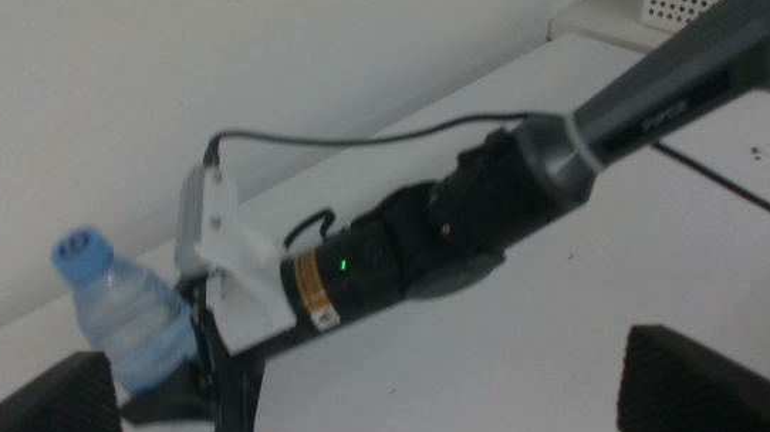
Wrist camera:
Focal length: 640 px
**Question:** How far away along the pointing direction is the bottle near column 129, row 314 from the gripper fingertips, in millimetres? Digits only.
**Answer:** 231

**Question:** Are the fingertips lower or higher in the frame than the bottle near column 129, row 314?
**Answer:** lower

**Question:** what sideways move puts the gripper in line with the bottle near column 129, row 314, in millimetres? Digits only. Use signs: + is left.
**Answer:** +126

